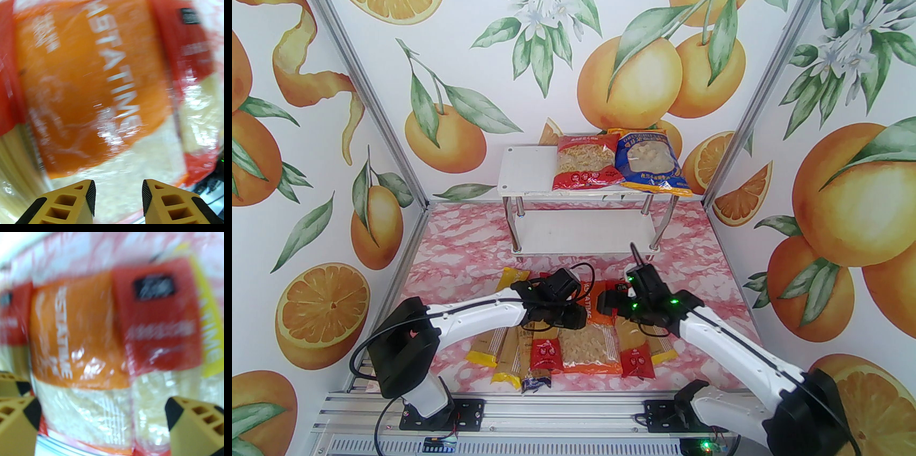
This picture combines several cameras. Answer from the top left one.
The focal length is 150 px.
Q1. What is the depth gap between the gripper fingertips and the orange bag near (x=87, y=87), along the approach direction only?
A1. Looking down the gripper's axis, the fingertips are behind the orange bag near (x=87, y=87) by 7.6 cm.

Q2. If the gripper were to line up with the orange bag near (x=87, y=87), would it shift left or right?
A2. To grasp the orange bag near (x=87, y=87), the jaws have to slide left.

